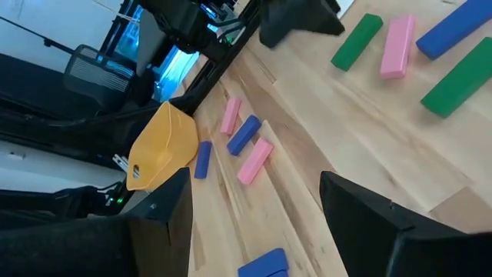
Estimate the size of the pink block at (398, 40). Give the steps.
Real size: about 7.5 cm
Opposite edges: (391, 78), (403, 16)
Apparent size = sqrt((403 - 391)^2 + (78 - 16)^2) = 63 px
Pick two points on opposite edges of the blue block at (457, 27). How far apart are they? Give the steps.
Real size: about 2.7 cm
Opposite edges: (448, 15), (464, 37)
Apparent size = sqrt((464 - 448)^2 + (37 - 15)^2) = 27 px
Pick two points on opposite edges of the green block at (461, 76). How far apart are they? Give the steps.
Real size: about 2.7 cm
Opposite edges: (454, 68), (475, 90)
Apparent size = sqrt((475 - 454)^2 + (90 - 68)^2) = 30 px
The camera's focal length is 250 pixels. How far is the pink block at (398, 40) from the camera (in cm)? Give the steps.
Depth = focal length * real size / apparent size = 250 * 7.5 / 63 = 29.8 cm
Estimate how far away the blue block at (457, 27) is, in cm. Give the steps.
Depth = focal length * real size / apparent size = 250 * 2.7 / 27 = 25.0 cm
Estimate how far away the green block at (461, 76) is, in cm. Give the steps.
Depth = focal length * real size / apparent size = 250 * 2.7 / 30 = 22.5 cm
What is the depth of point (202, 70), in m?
0.639
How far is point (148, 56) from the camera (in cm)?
94.8
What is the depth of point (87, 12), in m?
2.574
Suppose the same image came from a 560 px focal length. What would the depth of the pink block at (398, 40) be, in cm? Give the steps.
Depth = focal length * real size / apparent size = 560 * 7.5 / 63 = 66.7 cm
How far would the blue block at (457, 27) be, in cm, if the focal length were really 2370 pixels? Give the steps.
Depth = focal length * real size / apparent size = 2370 * 2.7 / 27 = 237.0 cm
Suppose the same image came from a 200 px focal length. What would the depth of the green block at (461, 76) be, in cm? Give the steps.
Depth = focal length * real size / apparent size = 200 * 2.7 / 30 = 18.0 cm
